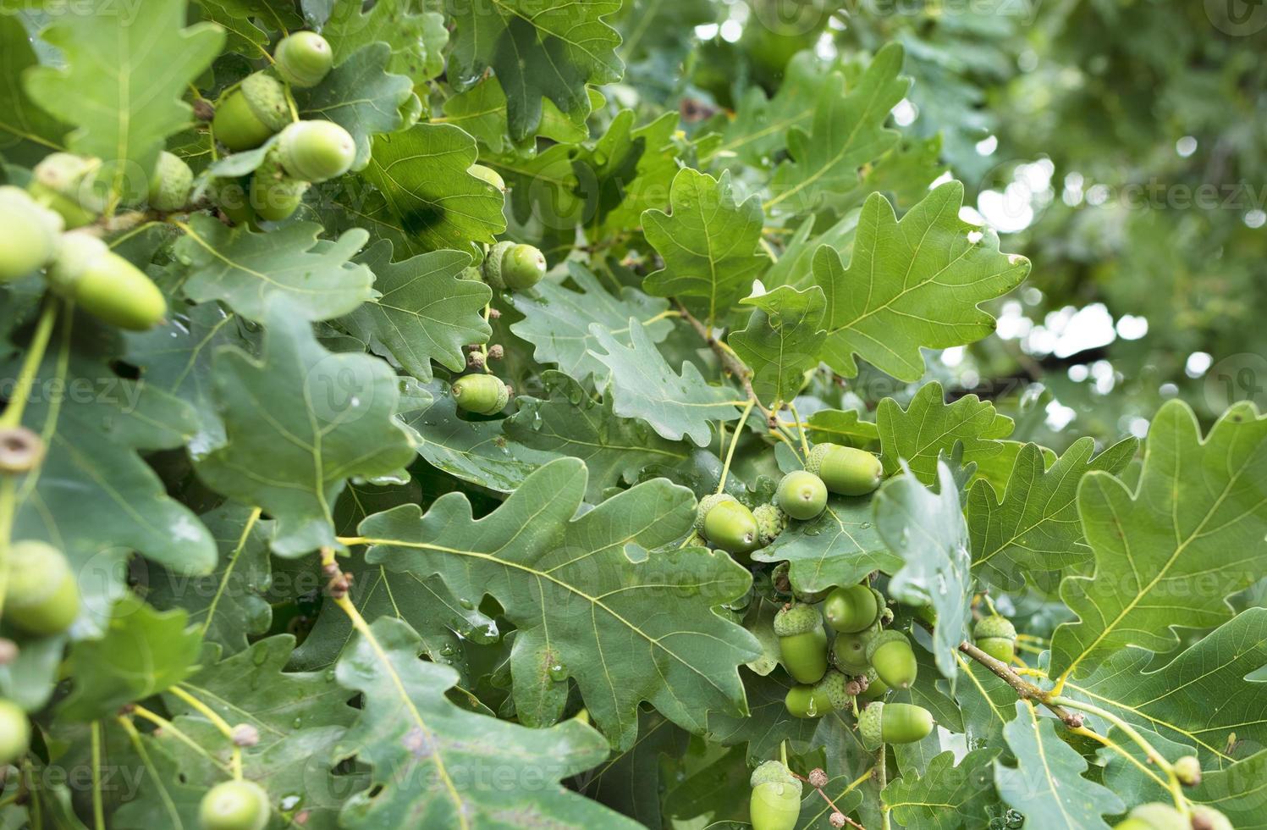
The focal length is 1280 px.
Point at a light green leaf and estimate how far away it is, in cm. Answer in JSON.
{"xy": [589, 595], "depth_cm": 34.4}
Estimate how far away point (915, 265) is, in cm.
39.6
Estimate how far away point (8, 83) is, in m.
0.28
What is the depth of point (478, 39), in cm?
40.7
